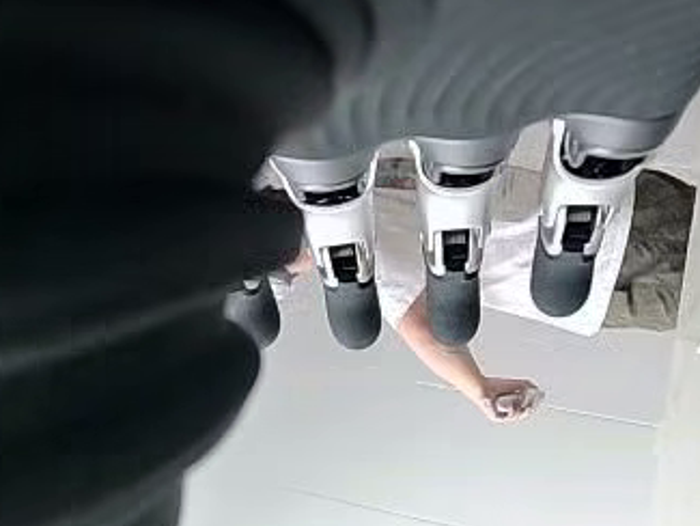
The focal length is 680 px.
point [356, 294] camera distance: 0.179 m
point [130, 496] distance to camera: 0.064 m
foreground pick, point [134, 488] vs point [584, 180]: Point [134, 488]
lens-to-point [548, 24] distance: 0.084 m
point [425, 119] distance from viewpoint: 0.104 m
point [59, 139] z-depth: 0.054 m
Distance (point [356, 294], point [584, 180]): 0.066 m
